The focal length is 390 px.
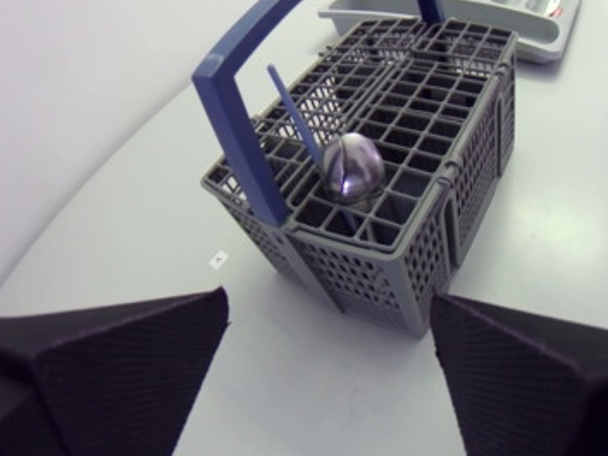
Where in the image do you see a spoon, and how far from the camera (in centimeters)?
(353, 169), 18.2 centimeters

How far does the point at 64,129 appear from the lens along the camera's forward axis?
21.29 inches

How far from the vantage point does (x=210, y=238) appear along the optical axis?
395mm

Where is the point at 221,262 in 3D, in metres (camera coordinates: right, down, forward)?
(-0.080, 0.034, 0.370)

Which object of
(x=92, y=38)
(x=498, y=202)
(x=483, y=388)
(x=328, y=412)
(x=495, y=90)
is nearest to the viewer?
(x=483, y=388)

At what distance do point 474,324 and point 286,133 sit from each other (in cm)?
20.3

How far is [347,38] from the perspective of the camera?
305mm

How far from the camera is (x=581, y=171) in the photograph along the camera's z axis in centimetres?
27.9

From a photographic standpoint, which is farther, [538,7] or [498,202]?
[538,7]

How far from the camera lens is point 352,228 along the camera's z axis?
19.2 cm

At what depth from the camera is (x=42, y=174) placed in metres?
0.538

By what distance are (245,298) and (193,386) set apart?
0.250 meters

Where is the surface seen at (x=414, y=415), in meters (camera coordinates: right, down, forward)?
(0.069, 0.125, 0.228)

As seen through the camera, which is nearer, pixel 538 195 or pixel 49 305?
pixel 538 195

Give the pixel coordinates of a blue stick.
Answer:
[293, 112]

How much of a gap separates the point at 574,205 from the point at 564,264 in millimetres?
59

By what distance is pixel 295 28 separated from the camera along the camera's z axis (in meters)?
0.654

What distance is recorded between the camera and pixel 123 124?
0.615 metres

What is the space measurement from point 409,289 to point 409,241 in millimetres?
39
